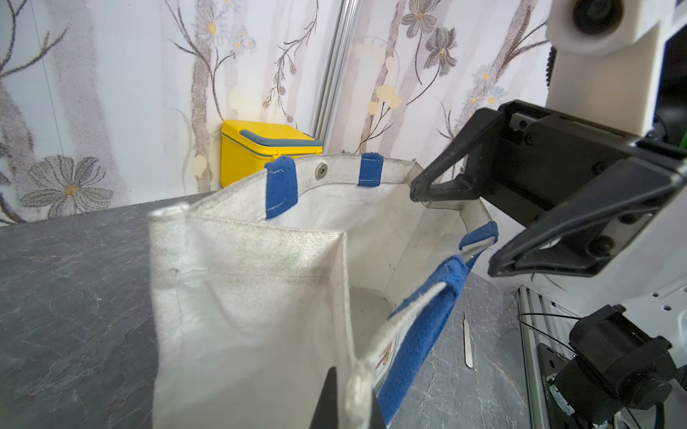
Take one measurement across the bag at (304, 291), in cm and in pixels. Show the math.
Physical size ~ 14.6 cm
Endpoints: (151, 294), (461, 288)
Apparent size = sqrt((461 - 151)**2 + (294 - 288)**2) = 310 px
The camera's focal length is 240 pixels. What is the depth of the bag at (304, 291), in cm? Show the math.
Depth = focal length * physical size / apparent size = 240 * 14.6 / 310 = 11.3 cm
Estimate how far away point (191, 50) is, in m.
0.416
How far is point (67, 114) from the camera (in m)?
0.333
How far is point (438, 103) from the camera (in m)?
0.588
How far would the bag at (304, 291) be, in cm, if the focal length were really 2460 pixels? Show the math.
Depth = focal length * physical size / apparent size = 2460 * 14.6 / 310 = 115.9 cm
